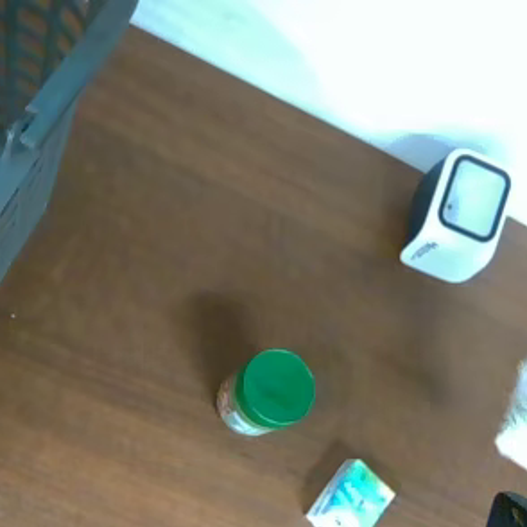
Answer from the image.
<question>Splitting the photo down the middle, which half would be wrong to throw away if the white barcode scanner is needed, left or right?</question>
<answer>Right</answer>
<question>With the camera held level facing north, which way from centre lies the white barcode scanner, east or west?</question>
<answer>East</answer>
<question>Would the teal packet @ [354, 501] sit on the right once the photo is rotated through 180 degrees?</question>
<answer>No</answer>
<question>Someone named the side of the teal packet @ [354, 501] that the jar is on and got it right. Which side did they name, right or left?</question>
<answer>Left</answer>
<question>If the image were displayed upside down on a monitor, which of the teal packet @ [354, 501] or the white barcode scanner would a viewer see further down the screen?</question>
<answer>The white barcode scanner</answer>
